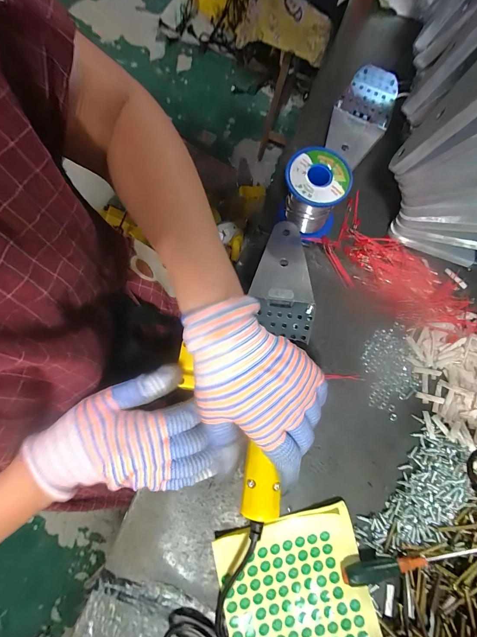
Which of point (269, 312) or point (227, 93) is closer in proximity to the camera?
point (269, 312)

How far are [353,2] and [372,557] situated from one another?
0.78 m

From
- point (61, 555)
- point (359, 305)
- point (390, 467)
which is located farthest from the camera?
point (61, 555)

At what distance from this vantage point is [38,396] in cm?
21.2

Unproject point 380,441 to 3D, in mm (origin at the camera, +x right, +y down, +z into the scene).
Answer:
(147, 127, 261)

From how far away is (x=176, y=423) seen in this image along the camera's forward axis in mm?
221

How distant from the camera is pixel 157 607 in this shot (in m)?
0.23

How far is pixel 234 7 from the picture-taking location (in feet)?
5.17

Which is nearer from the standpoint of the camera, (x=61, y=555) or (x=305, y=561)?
(x=305, y=561)

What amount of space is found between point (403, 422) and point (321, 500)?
0.381ft

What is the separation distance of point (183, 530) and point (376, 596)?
0.19m

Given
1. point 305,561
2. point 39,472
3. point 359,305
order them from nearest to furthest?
point 39,472 < point 305,561 < point 359,305

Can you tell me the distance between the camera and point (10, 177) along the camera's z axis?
18.1cm

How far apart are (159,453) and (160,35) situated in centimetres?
228.7

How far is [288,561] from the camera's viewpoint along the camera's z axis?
0.754ft

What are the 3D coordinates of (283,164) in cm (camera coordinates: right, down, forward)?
(6.2, -19.2, 37.9)

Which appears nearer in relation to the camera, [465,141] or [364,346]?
[465,141]

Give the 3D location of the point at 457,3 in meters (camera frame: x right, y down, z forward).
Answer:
(0.213, -0.298, 0.287)

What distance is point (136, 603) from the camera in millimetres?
227

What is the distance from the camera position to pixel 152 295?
386mm

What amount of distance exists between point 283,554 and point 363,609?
3.33 inches

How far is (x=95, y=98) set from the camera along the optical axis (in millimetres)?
228

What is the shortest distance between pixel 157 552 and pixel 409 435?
270 millimetres
